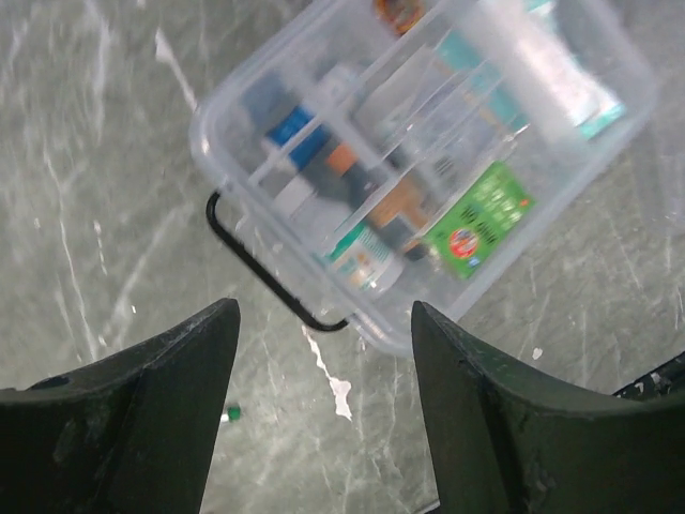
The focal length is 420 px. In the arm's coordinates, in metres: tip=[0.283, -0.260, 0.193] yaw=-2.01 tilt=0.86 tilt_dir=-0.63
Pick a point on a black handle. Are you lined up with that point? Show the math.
Black handle: at (229, 240)
Where the gripper would land if lowered straight down: (322, 295)
Offset right in the image ≈ -0.048 m
Offset up in the image ≈ 0.028 m
Image right, in the arm's axes = (cos(yaw), sin(yaw)) = (cos(-2.01), sin(-2.01)) = (-0.425, -0.905)
Image up, in the arm's axes = (-sin(yaw), cos(yaw)) = (0.905, -0.425)
Move = offset right * image right + offset up * image up = -0.048 * (-0.425, -0.905) + 0.028 * (0.905, -0.425) = (0.046, 0.032) m
New position = tip + move = (0.283, -0.260) + (0.046, 0.032) = (0.329, -0.228) m
Length of the move = sqrt(0.046^2 + 0.032^2) = 0.056 m
Lined up (within 0.02 m)? 0.056 >= 0.02, so no
